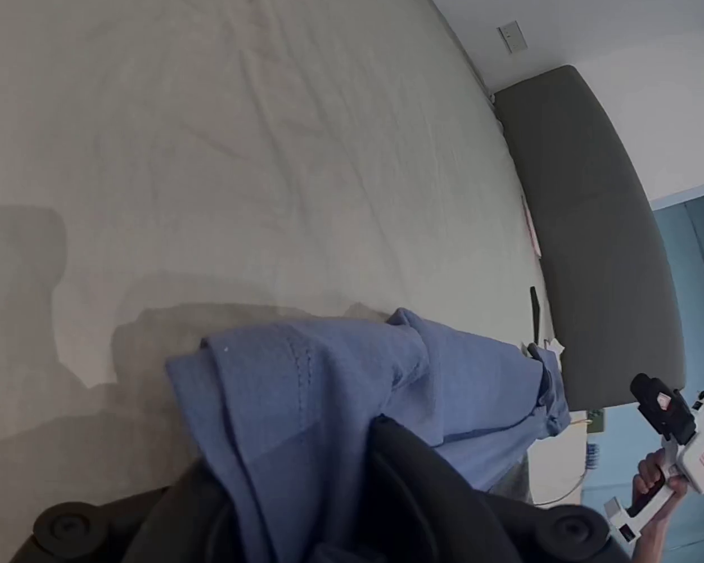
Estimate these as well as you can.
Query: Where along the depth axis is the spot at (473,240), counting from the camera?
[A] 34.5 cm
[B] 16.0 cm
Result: [A]
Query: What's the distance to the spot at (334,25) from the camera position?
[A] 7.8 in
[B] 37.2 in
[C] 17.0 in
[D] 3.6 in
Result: [A]
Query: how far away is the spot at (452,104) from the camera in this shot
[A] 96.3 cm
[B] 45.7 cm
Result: [B]
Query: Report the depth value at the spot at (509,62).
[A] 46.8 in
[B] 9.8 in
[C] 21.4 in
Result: [A]
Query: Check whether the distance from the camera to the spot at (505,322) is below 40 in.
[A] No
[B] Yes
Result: [B]
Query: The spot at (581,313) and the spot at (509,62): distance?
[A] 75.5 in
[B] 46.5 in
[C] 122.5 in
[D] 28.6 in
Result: [B]
